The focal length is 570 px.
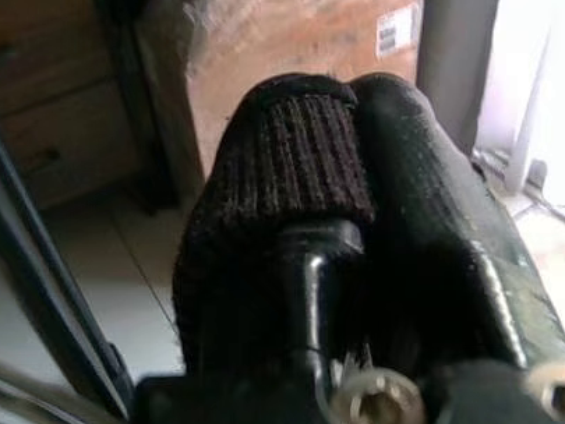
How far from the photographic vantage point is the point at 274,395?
0.063 meters

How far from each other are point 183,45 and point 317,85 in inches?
25.62

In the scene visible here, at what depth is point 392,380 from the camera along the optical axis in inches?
2.75

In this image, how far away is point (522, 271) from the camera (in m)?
0.079

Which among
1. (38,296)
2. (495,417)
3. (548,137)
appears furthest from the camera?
(548,137)

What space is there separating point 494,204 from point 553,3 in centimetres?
89.1

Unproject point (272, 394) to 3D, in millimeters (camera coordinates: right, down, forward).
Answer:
(-1, 20, 63)

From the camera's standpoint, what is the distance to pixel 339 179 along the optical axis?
0.067 meters

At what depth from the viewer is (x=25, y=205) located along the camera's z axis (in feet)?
0.979

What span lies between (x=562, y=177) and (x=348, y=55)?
474mm

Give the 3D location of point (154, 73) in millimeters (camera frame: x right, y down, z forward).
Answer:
(-194, -210, 834)

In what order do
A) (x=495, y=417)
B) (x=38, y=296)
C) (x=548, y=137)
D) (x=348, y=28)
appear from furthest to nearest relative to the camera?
(x=548, y=137)
(x=348, y=28)
(x=38, y=296)
(x=495, y=417)

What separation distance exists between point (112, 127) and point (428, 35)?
1.796ft

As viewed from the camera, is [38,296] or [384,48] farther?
[384,48]

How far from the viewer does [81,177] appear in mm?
966

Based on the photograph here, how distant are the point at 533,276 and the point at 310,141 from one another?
0.038m

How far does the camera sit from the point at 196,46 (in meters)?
0.676

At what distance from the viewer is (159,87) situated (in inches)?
33.05

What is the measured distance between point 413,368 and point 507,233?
0.023 meters

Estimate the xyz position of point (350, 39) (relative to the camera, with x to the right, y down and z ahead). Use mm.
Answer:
(99, -249, 790)

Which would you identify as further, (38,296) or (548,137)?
(548,137)

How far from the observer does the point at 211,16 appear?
2.174 ft

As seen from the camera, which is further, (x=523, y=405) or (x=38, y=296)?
(x=38, y=296)
